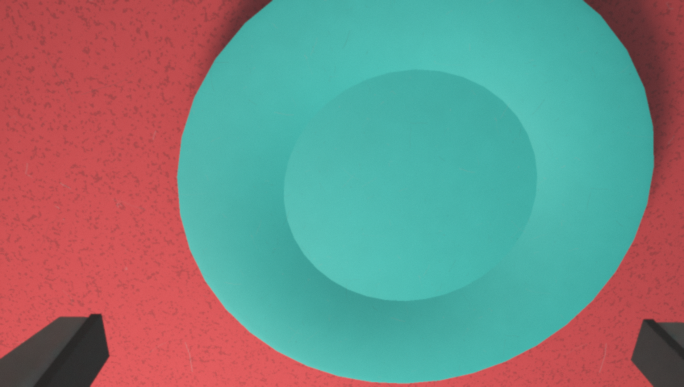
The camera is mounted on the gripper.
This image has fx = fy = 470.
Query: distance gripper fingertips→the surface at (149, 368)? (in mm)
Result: Looks like 192 mm.
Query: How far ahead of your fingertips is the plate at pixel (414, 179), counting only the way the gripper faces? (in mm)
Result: Close to 107 mm.
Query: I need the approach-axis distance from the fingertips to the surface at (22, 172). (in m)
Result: It's 0.11 m.
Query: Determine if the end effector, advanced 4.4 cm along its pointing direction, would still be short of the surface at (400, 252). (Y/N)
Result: Y
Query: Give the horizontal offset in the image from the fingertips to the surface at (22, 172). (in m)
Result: Probably 0.14 m left.
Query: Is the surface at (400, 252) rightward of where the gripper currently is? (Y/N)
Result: Y
